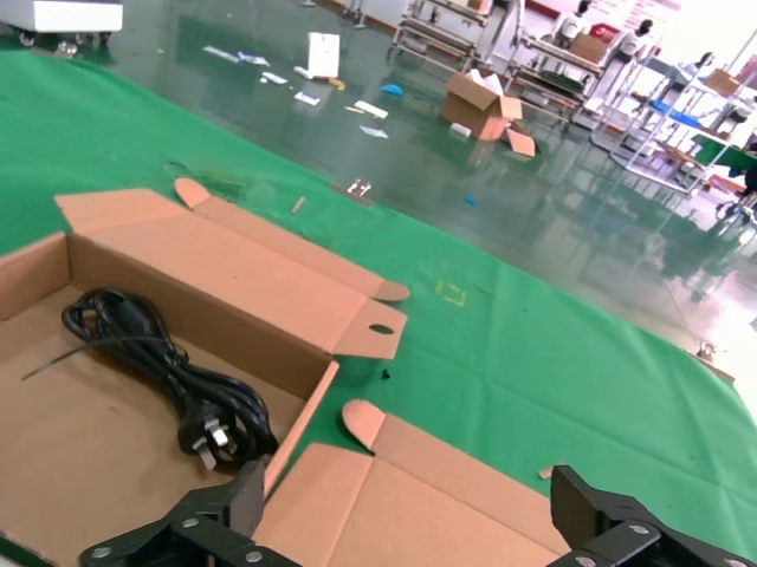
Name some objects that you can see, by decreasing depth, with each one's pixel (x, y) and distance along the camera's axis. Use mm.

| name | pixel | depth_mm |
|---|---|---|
| metal cart | [562, 103] | 6176 |
| metal cart | [419, 34] | 6143 |
| open brown cardboard box | [487, 115] | 3993 |
| open brown cardboard box | [418, 500] | 336 |
| black power cable | [224, 422] | 307 |
| open brown cardboard box | [91, 455] | 290 |

